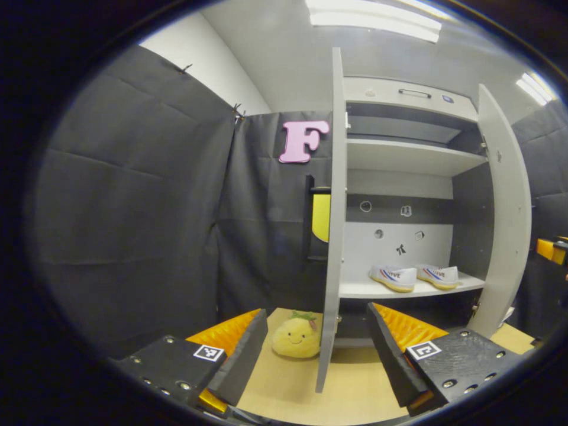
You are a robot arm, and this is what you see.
**Is it the case that the plush yellow toy at pixel (296, 337) is closer to the camera than pixel (325, 116)?
A: Yes
B: No**
A

**Based on this photo, what's the distance between pixel (261, 115) and the plush yellow toy at pixel (296, 337)?
A: 62.0 inches
B: 222.3 inches
C: 117.4 inches
D: 421.1 inches**
A

**I'm trying to tell which is farther from the camera, pixel (436, 265) or pixel (255, 274).
A: pixel (255, 274)
B: pixel (436, 265)**
A

**I wonder if pixel (193, 129) is further away from the camera than pixel (167, 171).
A: No
B: Yes**
B

**What's the range from the camera to pixel (261, 115)?
A: 107.4 inches
B: 50.2 inches**
B

**How far away does pixel (302, 174) sit from the point where this was shot?
A: 122.4 inches
B: 45.6 inches
C: 27.8 inches
D: 74.7 inches**
B

**how far pixel (193, 129) from pixel (167, 171)
A: 25.8 inches
B: 6.6 inches
C: 51.0 inches
D: 13.0 inches**
D

